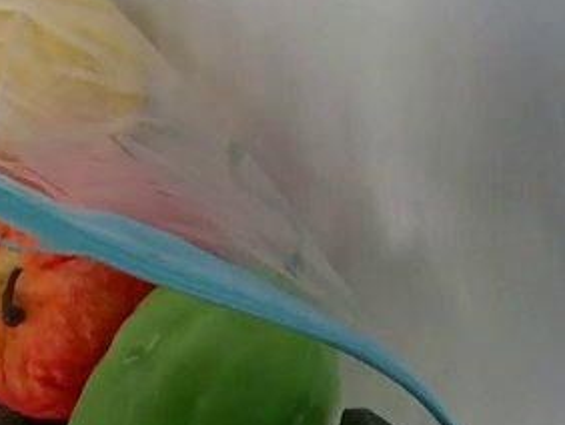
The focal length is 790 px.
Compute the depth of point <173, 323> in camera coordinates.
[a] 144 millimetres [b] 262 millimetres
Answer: [a] 144 millimetres
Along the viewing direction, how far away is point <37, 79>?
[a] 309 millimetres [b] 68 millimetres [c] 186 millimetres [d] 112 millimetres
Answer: [c] 186 millimetres
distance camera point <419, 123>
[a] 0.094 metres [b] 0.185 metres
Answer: [b] 0.185 metres
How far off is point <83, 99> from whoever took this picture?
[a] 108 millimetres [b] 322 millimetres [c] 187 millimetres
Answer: [c] 187 millimetres
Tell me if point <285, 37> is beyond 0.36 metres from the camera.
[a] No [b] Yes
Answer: [a] No
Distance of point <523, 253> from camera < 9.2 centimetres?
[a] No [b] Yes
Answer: [a] No
